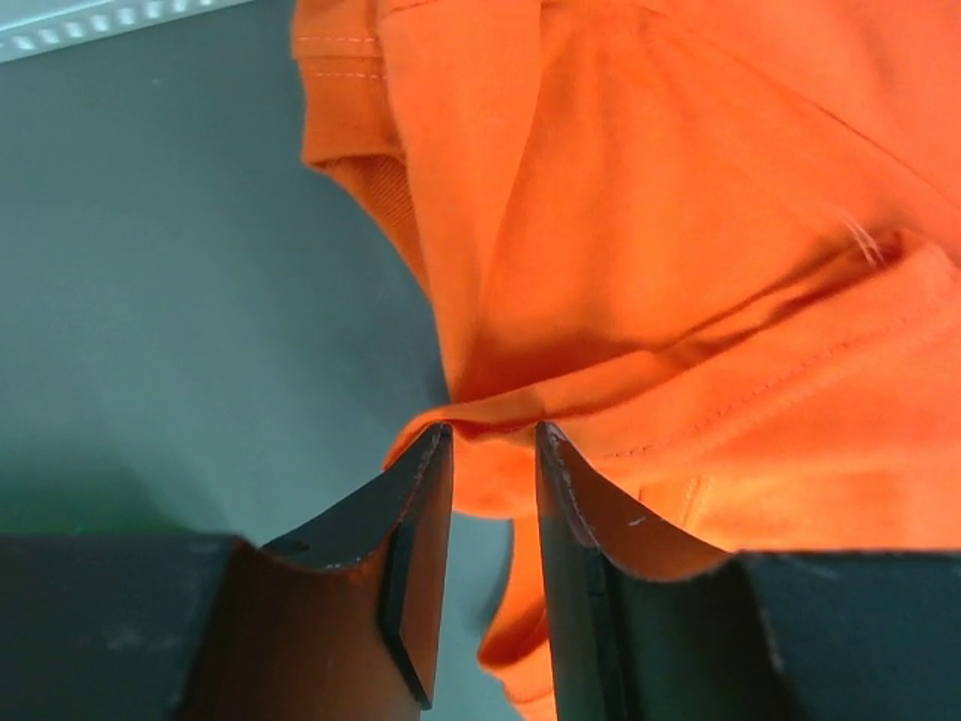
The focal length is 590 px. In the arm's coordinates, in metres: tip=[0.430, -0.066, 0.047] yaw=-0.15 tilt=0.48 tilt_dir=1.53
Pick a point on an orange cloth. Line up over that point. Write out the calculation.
Orange cloth: at (671, 218)
Going straight down, the gripper lands at: (494, 420)
Error right in the picture ≈ 0.041 m
Error up in the picture ≈ 0.054 m
Picture right, in the arm's axes = (cos(yaw), sin(yaw)) = (cos(-0.15), sin(-0.15)) = (0.989, -0.149)
Picture up, in the arm's axes = (-sin(yaw), cos(yaw)) = (0.149, 0.989)
Move = error right * picture right + error up * picture up = 0.041 * (0.989, -0.149) + 0.054 * (0.149, 0.989) = (0.049, 0.047) m
Target = tip + move = (0.430, -0.066) + (0.049, 0.047) = (0.479, -0.019) m
Length of the move = sqrt(0.049^2 + 0.047^2) = 0.068 m
Already lined up (within 0.02 m)? 0.068 >= 0.02, so no
